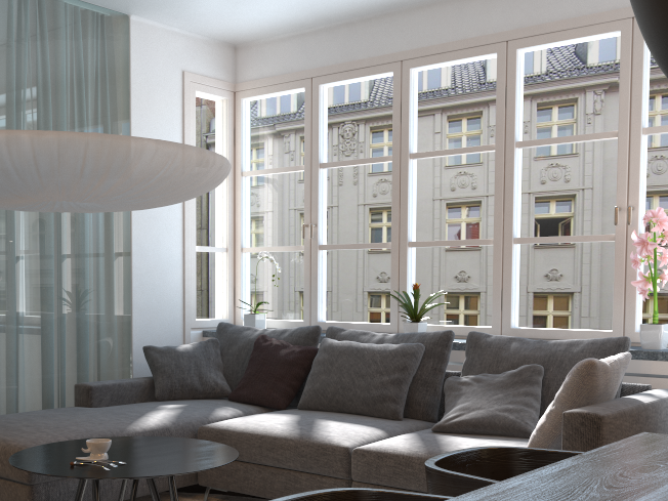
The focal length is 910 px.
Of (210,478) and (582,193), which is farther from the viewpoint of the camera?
(582,193)

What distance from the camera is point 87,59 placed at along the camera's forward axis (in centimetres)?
548

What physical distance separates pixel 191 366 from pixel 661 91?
2257 inches

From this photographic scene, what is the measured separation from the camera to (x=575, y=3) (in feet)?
16.5

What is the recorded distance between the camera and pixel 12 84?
5052 mm

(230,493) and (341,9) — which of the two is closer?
(230,493)

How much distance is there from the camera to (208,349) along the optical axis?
215 inches

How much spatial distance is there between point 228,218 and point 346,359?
193cm

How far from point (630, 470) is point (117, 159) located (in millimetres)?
2099

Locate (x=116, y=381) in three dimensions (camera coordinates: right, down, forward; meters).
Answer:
(-1.26, 0.76, 5.14)

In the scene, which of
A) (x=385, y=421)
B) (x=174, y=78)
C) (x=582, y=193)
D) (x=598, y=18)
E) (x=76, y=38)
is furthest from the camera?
(x=582, y=193)

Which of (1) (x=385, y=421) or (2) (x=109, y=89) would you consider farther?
(2) (x=109, y=89)

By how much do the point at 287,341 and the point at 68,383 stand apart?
1331 millimetres

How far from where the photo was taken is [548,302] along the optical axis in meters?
61.0

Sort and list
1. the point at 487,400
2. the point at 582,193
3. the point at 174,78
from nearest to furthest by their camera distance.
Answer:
1. the point at 487,400
2. the point at 174,78
3. the point at 582,193

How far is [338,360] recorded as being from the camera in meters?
4.87

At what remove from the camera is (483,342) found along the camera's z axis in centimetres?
458

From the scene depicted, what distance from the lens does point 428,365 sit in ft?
15.4

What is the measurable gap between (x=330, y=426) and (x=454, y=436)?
621mm

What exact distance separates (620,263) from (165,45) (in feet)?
10.3

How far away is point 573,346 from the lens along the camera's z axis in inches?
170

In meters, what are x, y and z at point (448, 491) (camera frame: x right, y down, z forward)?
(0.27, 0.56, 2.08)

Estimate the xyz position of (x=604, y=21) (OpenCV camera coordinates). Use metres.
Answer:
(1.39, -1.17, 4.92)
